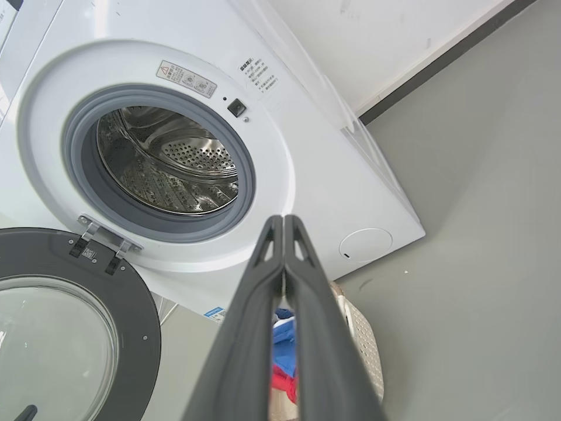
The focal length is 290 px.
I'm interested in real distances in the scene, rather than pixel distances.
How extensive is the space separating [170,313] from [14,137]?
104.6 cm

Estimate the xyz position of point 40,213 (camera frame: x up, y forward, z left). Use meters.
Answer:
(-0.006, 0.556, 0.478)

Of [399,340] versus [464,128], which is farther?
[464,128]

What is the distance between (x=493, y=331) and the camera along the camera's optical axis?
0.458 meters

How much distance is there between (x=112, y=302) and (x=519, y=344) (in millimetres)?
713

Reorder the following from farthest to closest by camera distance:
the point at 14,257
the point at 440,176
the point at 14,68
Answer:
the point at 440,176, the point at 14,257, the point at 14,68

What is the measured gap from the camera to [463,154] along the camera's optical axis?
0.702 m

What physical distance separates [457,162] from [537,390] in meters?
0.492

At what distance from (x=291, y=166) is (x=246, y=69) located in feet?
0.555

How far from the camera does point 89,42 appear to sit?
0.363 meters

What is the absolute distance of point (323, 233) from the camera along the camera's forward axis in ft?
1.949

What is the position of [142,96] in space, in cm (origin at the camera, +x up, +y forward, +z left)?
(17.1, 42.5, 20.7)

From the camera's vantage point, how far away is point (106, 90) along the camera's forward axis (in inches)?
16.66

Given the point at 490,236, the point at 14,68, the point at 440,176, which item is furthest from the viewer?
the point at 440,176

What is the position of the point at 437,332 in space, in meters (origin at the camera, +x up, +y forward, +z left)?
(-0.221, 0.515, -0.283)

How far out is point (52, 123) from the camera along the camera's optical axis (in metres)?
0.451

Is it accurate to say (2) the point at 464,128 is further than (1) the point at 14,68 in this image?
Yes

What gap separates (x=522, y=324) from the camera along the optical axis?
1.430 feet

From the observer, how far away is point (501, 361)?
429mm

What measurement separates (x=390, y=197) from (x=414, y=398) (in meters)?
0.348

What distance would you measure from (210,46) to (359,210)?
37.2 centimetres

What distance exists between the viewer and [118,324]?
1.848 feet

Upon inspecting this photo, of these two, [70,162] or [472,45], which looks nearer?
[70,162]
